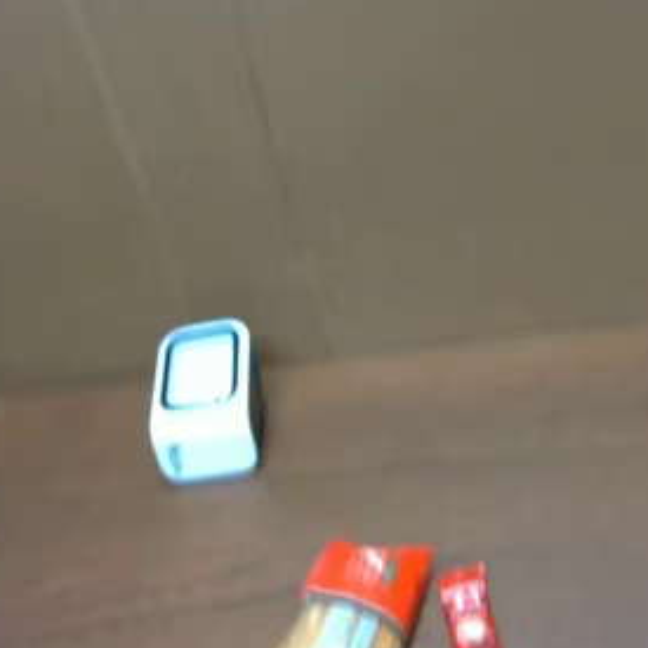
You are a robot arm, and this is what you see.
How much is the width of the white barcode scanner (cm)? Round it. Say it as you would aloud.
Ten centimetres
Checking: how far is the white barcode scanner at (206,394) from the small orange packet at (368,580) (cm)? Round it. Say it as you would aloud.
Twenty-four centimetres
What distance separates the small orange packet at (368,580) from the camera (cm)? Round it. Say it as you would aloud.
Fifty centimetres
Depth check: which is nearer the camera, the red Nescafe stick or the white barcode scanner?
The red Nescafe stick
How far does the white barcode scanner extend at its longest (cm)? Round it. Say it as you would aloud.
Fourteen centimetres
